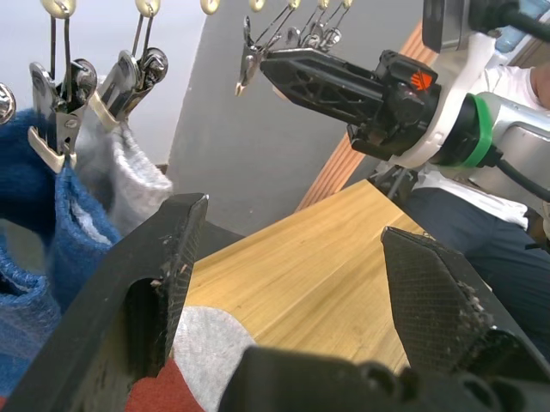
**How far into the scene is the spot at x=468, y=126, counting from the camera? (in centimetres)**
Looks like 19.1 cm.

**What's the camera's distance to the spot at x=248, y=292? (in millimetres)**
Around 411 mm.

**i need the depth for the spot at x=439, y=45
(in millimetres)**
I'd estimate 169 mm.

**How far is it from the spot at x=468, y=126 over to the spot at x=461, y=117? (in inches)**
Around 0.3 in, point to point.

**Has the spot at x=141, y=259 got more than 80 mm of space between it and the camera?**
No

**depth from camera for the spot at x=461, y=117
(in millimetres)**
I'd estimate 190 mm.

